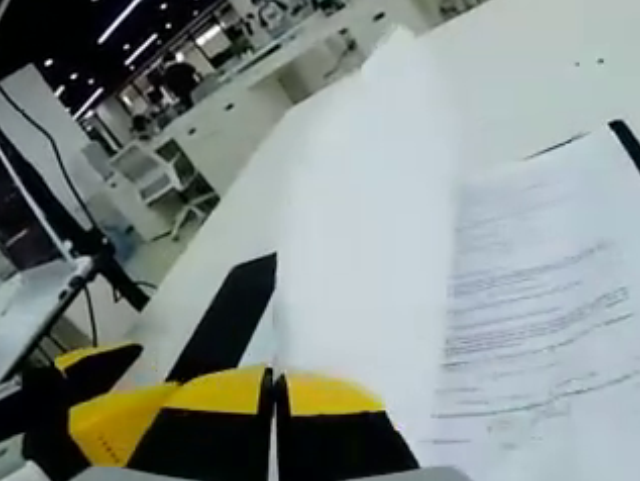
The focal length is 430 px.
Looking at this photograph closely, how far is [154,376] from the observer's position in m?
0.451

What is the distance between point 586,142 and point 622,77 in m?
0.123

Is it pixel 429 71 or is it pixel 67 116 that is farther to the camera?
pixel 67 116

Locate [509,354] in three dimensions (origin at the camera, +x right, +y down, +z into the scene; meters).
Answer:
(0.109, 0.067, 0.222)

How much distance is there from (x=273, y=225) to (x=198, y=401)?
512mm

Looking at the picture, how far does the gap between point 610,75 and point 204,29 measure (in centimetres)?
544.9

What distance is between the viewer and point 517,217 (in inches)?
11.85

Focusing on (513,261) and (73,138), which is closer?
(513,261)

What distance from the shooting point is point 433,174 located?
44.5 centimetres

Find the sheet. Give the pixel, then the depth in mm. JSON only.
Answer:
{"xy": [362, 219], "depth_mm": 465}

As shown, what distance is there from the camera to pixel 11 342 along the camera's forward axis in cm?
46.0

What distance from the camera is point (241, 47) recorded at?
4.950m

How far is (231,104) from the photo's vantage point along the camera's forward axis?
2676 millimetres

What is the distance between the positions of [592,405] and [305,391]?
0.518 ft

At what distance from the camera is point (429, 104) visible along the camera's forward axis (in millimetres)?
595

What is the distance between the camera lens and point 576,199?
27.2 centimetres

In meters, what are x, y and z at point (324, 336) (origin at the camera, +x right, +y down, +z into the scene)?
(0.004, 0.079, 0.344)

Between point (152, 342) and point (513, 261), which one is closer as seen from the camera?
point (513, 261)
